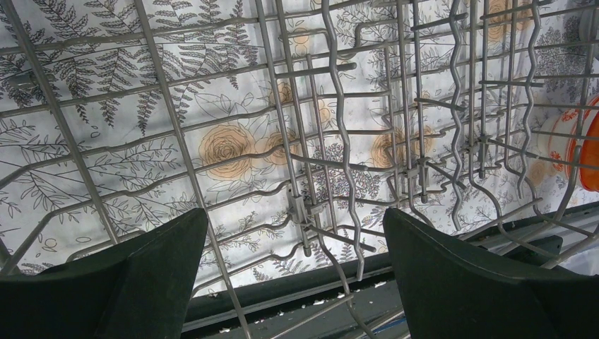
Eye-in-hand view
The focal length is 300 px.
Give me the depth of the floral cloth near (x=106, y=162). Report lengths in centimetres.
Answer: 18.6 cm
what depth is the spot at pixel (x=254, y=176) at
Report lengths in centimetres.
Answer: 23.0 cm
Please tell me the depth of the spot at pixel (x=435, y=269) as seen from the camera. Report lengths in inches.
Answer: 3.7 in
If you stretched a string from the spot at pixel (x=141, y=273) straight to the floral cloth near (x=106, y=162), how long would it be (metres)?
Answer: 0.130 m
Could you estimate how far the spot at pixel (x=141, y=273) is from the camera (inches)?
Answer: 3.4 in
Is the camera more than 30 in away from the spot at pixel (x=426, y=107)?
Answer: no
